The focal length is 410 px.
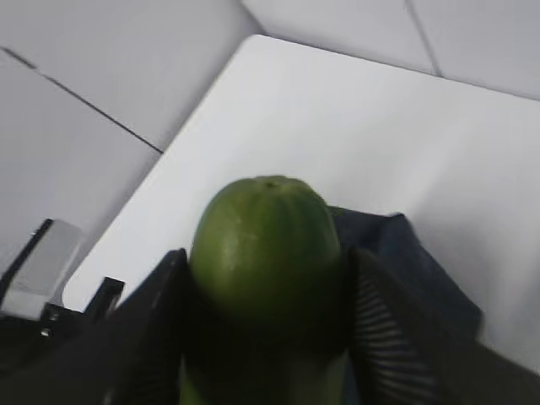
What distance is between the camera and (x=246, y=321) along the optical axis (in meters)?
0.094

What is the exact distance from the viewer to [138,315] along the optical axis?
82 millimetres

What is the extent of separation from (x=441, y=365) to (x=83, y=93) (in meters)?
0.612

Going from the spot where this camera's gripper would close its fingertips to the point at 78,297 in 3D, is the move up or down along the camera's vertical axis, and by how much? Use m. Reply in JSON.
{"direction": "down", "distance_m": 0.160}

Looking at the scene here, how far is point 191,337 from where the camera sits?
103 millimetres

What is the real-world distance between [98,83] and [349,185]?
14.91 inches

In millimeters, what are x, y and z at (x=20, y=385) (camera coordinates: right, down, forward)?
(-36, 29, 60)

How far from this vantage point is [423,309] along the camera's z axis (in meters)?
0.084

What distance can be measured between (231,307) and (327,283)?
2.3 cm

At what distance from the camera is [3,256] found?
597 mm

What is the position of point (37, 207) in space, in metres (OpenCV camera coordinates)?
(-0.339, 0.029, 0.604)

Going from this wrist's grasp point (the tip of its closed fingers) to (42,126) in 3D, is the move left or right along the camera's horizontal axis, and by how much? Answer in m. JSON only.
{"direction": "left", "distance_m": 0.309}

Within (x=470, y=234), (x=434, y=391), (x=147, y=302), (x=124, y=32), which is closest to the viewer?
(x=434, y=391)

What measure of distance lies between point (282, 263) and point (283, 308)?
1.0cm

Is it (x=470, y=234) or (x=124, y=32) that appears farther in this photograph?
(x=124, y=32)

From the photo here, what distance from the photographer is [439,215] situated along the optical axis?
44.3 cm

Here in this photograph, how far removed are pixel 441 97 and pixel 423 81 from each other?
3.8cm

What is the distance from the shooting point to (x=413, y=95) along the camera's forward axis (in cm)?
53.2

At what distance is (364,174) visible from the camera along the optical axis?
51.7 cm

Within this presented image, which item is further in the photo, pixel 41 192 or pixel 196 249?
pixel 41 192

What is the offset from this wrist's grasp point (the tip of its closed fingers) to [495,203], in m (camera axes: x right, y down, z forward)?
(0.225, -0.009, 0.296)

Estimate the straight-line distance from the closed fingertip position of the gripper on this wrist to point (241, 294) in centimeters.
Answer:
2.9

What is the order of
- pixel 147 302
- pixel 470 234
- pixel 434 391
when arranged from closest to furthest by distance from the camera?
1. pixel 434 391
2. pixel 147 302
3. pixel 470 234

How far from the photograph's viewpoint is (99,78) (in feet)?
1.932

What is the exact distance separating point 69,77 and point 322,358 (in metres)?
0.571

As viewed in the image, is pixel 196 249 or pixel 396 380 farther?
pixel 196 249

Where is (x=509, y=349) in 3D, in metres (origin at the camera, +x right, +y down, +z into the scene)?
(0.200, 0.137, 0.351)
